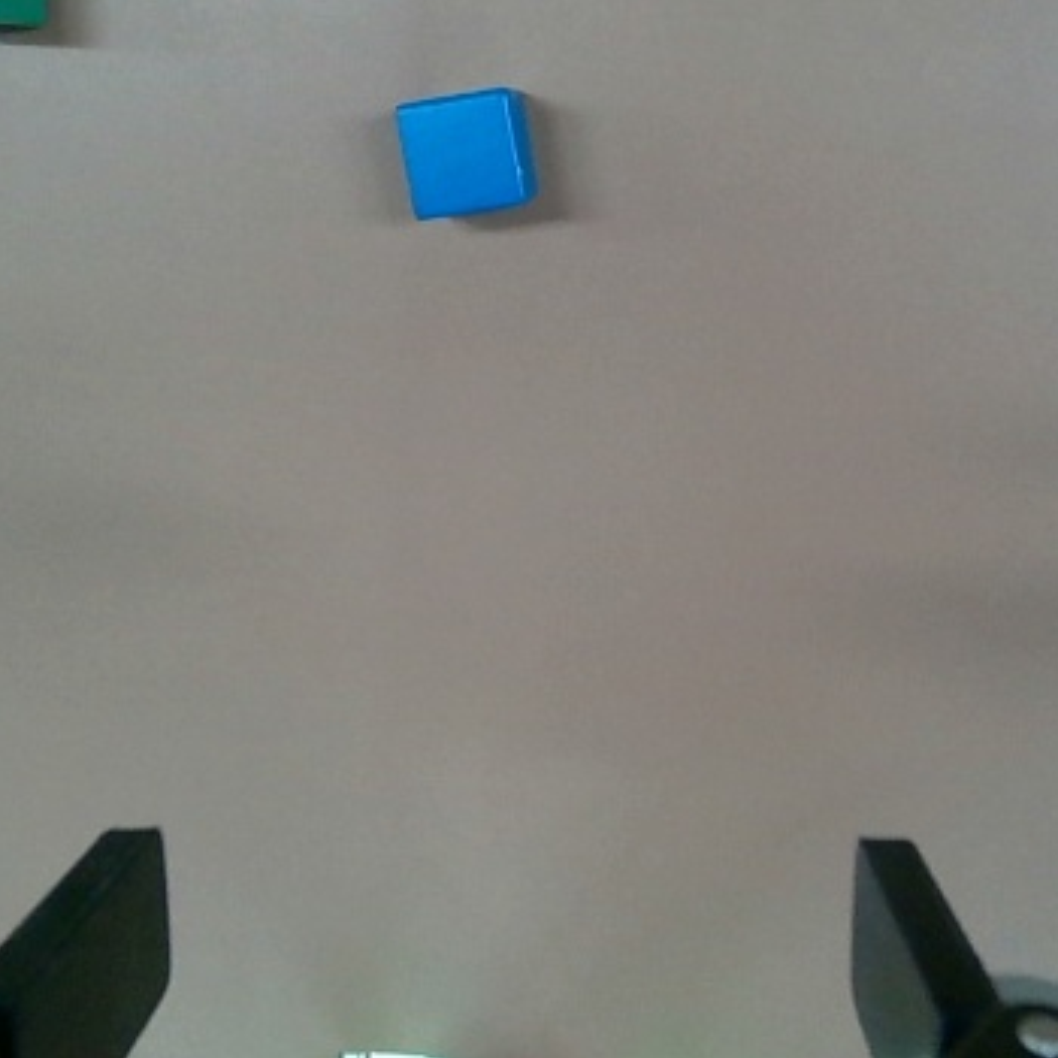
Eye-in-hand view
(1) how wide the blue block at (x=467, y=143) is?
Solution: 5.4 centimetres
